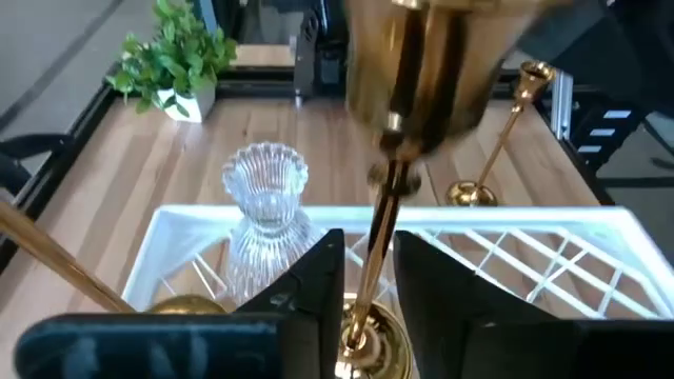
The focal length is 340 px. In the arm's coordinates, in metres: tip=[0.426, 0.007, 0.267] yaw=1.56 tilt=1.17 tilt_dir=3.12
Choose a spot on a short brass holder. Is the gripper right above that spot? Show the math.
Short brass holder: at (469, 194)
Where the gripper would land: (370, 251)
Gap right in the image ≈ 0.171 m
Gap up in the image ≈ 0.270 m
Image right, in the arm's axes = (cos(yaw), sin(yaw)) = (cos(1.56), sin(1.56)) = (0.011, 1.000)
Image up, in the arm's axes = (-sin(yaw), cos(yaw)) = (-1.000, 0.011)
Move = gap right × image right + gap up × image up = 0.171 × (0.011, 1.000) + 0.270 × (-1.000, 0.011) = (-0.268, 0.174) m
New position = tip + move = (0.426, 0.007) + (-0.268, 0.174) = (0.158, 0.181) m
Length of the move = √((-0.268)² + 0.174²) = 0.320 m
Lined up (within 0.02 m)? 0.320 ≥ 0.02, so no
